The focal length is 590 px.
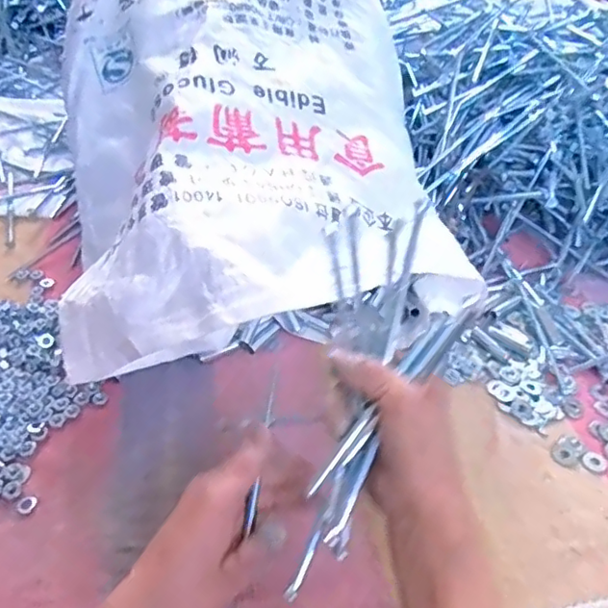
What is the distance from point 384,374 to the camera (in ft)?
1.199

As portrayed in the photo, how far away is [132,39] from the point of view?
72.7cm

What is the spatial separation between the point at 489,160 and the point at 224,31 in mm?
355

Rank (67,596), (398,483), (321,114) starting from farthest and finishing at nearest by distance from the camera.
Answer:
(321,114) > (67,596) > (398,483)

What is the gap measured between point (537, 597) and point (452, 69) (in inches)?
24.83

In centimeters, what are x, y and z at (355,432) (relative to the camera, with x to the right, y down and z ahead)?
(3.1, 7.9, 36.7)

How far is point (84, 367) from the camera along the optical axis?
48.5 cm

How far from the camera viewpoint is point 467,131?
29.22 inches

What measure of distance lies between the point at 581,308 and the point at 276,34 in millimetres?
469

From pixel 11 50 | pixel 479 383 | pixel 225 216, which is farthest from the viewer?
pixel 11 50

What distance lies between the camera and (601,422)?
1.754 feet

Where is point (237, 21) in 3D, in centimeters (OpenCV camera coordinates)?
(-7.9, -33.4, 67.6)

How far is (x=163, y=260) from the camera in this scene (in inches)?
18.56

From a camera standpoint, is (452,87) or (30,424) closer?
(30,424)

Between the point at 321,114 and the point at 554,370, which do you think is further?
the point at 321,114

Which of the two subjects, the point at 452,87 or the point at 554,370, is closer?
the point at 554,370

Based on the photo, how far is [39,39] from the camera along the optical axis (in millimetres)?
1152

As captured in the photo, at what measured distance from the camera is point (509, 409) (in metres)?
0.543

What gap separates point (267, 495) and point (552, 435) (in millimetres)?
261

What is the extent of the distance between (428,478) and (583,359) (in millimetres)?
309

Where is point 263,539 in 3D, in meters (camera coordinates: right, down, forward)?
(-0.027, 0.156, 0.399)

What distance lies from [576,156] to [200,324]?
0.527 metres

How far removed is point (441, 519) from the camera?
1.094 feet
